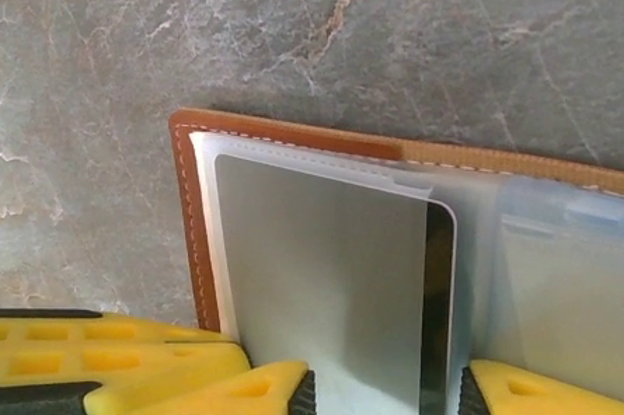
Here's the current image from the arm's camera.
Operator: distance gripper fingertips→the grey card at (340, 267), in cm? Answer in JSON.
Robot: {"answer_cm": 2.2}
